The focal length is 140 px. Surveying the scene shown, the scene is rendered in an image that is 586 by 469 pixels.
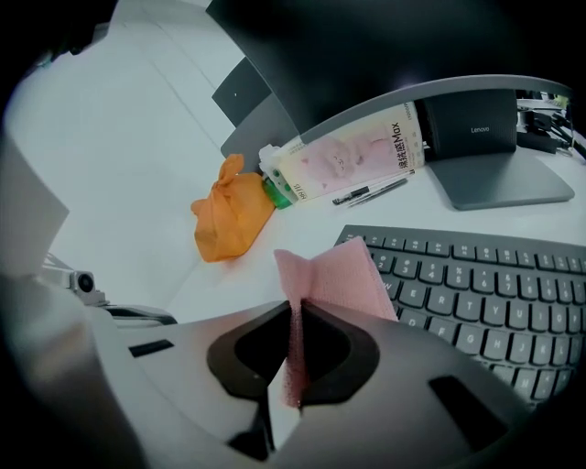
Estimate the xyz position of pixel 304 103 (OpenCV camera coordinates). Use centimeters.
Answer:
(1.1, -16.8, 14.1)

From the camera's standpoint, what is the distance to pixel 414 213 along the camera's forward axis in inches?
5.22

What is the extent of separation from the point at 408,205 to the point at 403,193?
0.099 feet

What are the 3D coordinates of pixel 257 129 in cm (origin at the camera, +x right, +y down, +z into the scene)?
(-10.0, -27.0, 30.4)

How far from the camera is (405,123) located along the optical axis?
5.65 inches

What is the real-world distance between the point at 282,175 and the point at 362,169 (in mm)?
171

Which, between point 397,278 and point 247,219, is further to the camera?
point 247,219

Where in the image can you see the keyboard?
(477, 284)

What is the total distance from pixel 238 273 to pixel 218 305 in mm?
71

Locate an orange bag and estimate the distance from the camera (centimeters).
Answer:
(228, 215), 28.4 centimeters

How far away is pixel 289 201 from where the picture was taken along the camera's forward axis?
0.35 meters

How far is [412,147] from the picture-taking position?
0.16 meters

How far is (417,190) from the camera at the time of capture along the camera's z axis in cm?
15.1

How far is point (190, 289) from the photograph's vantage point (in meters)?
0.35

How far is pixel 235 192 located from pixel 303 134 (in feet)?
0.73

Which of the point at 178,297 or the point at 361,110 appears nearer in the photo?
the point at 361,110

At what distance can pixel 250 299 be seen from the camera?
18.2cm

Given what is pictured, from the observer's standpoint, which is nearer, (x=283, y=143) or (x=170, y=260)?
(x=283, y=143)

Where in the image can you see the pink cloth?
[338, 275]

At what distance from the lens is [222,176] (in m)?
0.30
